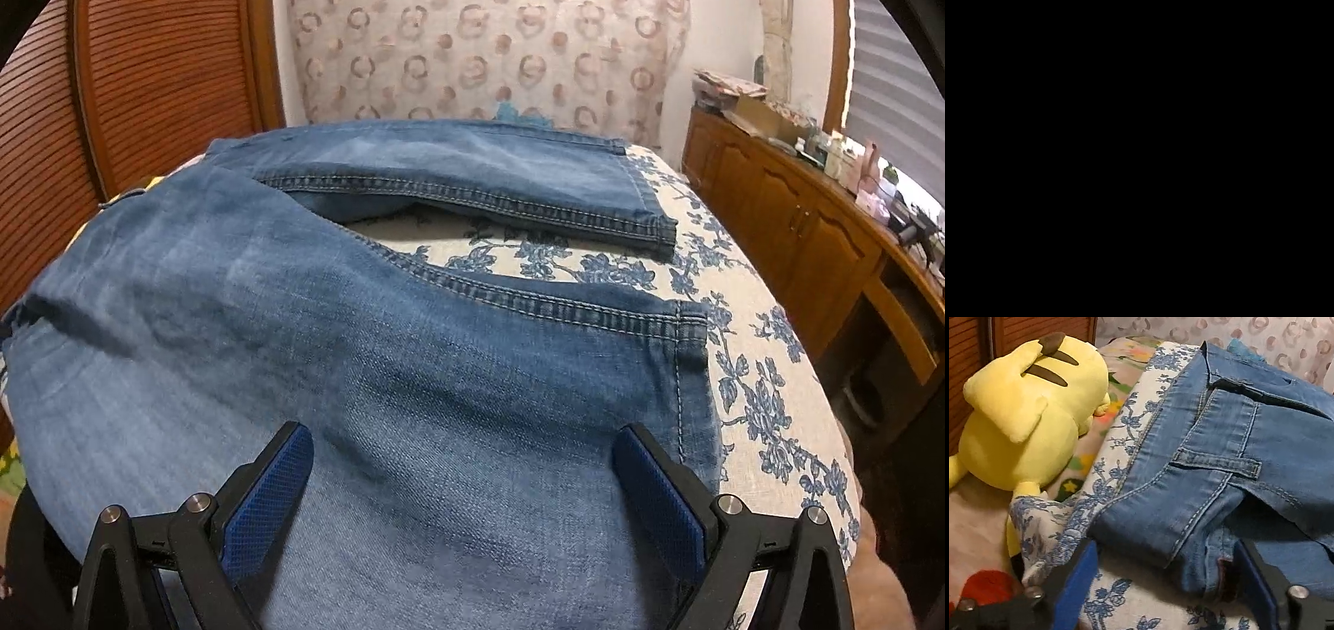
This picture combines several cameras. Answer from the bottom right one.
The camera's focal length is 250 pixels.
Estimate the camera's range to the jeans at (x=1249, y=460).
Around 5.6 inches
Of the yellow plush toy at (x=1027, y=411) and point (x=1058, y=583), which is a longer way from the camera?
The yellow plush toy at (x=1027, y=411)
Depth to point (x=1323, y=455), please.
Around 5.8 inches
